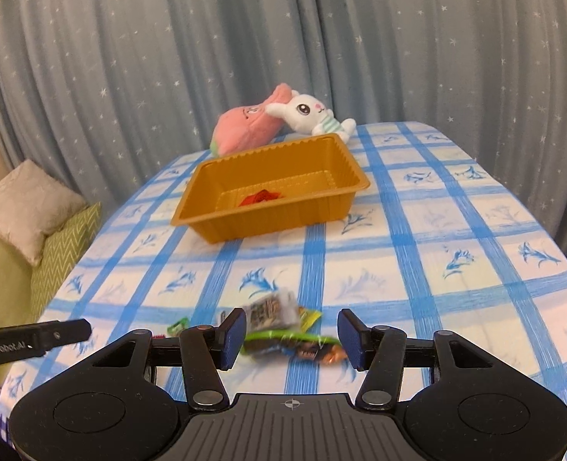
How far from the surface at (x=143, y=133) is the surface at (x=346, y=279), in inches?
36.8

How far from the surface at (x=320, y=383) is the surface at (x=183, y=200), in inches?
13.0

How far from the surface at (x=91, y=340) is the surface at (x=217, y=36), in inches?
33.2

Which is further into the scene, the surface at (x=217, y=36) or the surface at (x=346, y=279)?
surface at (x=217, y=36)

